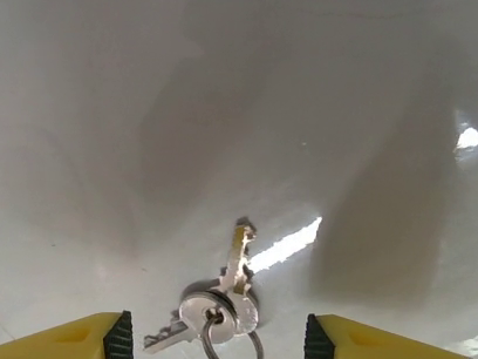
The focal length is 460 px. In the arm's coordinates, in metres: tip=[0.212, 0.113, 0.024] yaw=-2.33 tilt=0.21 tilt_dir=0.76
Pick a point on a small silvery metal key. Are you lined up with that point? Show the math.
Small silvery metal key: pixel (239, 248)
Where the gripper would land: (231, 294)
Gap right in the image ≈ 0.001 m
Gap up in the image ≈ 0.013 m
Image right, in the arm's axes = (cos(yaw), sin(yaw)) = (cos(-2.33), sin(-2.33)) = (-0.688, -0.725)
Image up, in the arm's axes = (-sin(yaw), cos(yaw)) = (0.725, -0.688)
Move = gap right × image right + gap up × image up = 0.001 × (-0.688, -0.725) + 0.013 × (0.725, -0.688) = (0.009, -0.010) m
New position = tip + move = (0.212, 0.113) + (0.009, -0.010) = (0.221, 0.103) m
Distance to move = √(0.009² + (-0.010)²) = 0.013 m
Lined up (within 0.02 m)? 0.013 < 0.02, so yes
